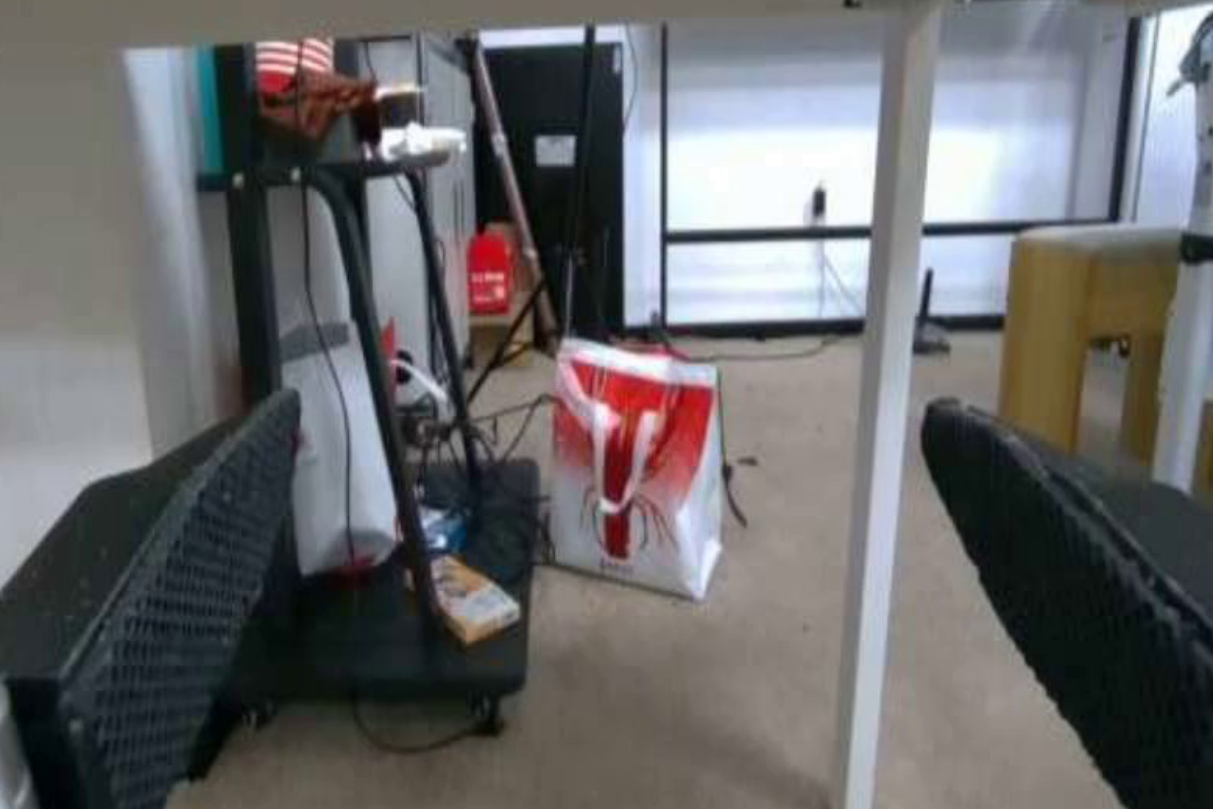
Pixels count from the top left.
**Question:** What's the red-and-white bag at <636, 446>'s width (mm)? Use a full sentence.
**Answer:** The estimated width of the red-and-white bag at <636, 446> is 298 mm.

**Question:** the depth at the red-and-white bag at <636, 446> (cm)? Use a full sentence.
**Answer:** The camera sees the red-and-white bag at <636, 446> at a depth of 128.2 cm.

